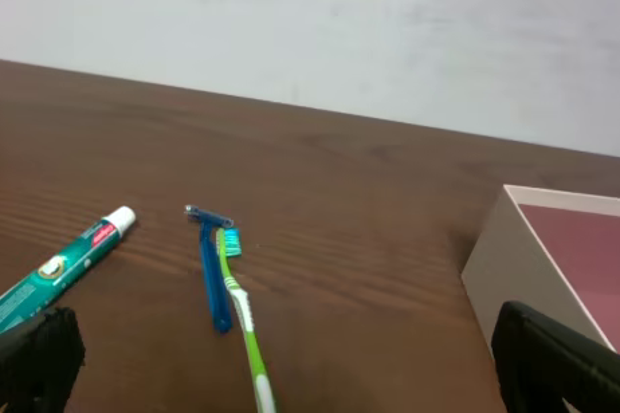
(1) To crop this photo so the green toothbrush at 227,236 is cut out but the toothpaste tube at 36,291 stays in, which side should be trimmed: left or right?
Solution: Right.
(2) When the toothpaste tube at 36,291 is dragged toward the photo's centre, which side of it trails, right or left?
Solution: Left.
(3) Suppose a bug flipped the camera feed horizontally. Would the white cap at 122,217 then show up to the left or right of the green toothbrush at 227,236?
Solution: Right.
